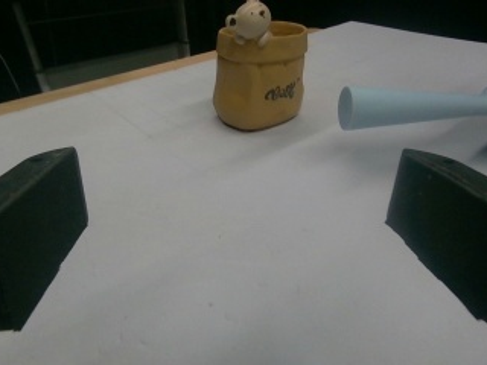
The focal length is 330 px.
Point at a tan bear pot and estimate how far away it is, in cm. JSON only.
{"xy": [259, 72], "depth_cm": 26.5}
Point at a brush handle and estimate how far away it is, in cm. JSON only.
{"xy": [372, 107], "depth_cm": 22.1}
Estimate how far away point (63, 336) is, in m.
0.14
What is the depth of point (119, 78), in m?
0.49
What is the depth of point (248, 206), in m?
0.21
